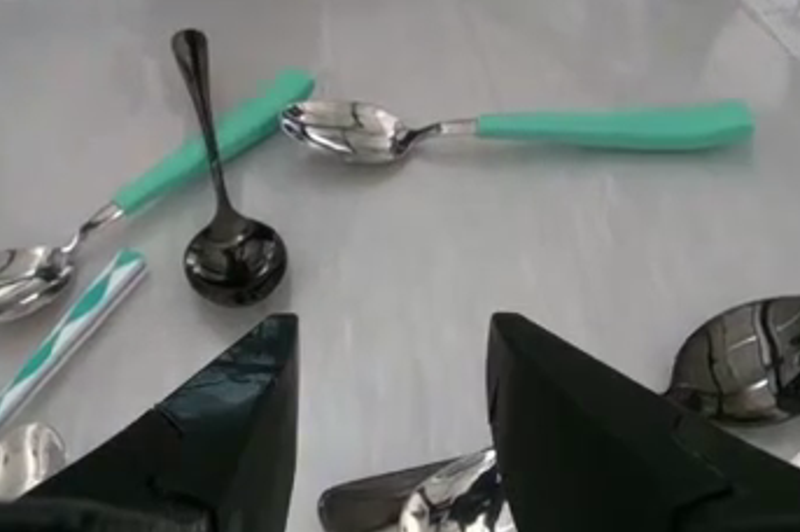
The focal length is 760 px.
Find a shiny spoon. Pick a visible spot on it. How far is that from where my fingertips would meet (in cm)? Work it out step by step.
Where the fingertips would meet: pixel (388, 359), depth ≈ 11.0 cm
Shiny spoon: pixel (351, 129), depth ≈ 31.7 cm
Ahead = object depth − fingertip depth = 31.7 − 11.0 = 20.7 cm
Right of the fingertips ≈ 0.3 cm
Down from the fingertips ≈ -6.0 cm
Total distance = √(ahead² + right² + down²) = √(20.7² + 0.3² + (-6.0)²) = 21.6 cm
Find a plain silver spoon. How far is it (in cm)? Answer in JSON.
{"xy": [766, 360], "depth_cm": 22.3}
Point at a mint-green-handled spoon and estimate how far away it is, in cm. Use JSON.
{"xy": [10, 285], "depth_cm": 27.8}
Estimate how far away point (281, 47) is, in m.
0.396
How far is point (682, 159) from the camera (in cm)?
31.1
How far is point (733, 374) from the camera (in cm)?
22.4
